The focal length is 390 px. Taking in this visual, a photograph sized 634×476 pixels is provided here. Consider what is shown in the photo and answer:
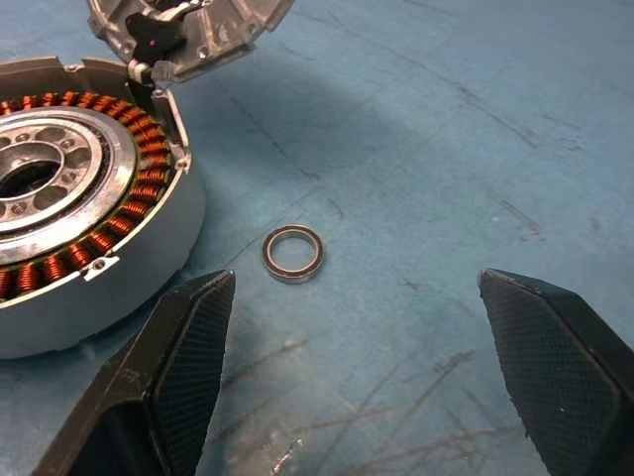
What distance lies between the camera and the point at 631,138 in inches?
6.94

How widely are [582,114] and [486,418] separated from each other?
0.515 ft

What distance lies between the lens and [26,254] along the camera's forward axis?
0.317ft

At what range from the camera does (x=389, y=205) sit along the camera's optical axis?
5.77 inches

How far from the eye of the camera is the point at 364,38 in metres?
0.212

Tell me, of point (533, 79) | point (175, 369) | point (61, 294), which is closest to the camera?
point (175, 369)

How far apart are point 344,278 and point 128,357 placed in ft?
0.252

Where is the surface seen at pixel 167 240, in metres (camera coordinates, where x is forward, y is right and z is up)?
(0.109, -0.040, 0.000)

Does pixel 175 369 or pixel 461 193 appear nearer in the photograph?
pixel 175 369

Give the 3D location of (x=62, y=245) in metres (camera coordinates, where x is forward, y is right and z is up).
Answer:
(0.099, -0.063, -0.001)

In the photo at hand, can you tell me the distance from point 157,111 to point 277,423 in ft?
0.345

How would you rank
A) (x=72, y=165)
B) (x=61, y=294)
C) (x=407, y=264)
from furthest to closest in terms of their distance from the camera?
(x=407, y=264), (x=72, y=165), (x=61, y=294)

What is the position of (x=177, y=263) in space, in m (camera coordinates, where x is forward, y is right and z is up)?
(0.118, -0.040, -0.007)

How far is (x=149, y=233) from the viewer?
10.0 cm

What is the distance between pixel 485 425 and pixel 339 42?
190 millimetres

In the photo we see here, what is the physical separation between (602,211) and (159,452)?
170 mm

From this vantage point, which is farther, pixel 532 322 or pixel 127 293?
pixel 127 293

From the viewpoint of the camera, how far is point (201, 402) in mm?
77

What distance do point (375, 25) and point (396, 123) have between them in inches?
3.34

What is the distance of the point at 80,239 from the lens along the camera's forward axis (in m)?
0.101

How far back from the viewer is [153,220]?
0.100 metres

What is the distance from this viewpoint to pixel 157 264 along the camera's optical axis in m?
0.109
